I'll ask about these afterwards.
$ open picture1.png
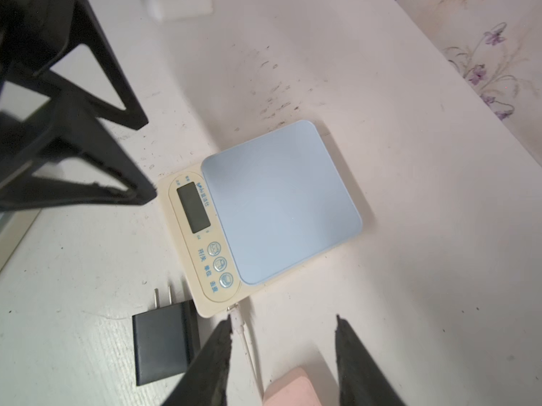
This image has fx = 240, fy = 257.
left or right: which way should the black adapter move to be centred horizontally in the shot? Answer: Right.
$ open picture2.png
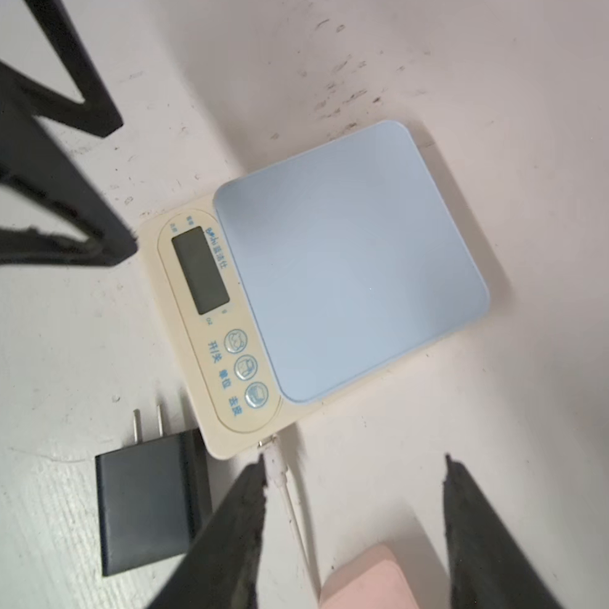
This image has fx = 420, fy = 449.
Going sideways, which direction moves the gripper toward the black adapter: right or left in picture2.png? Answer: Left.
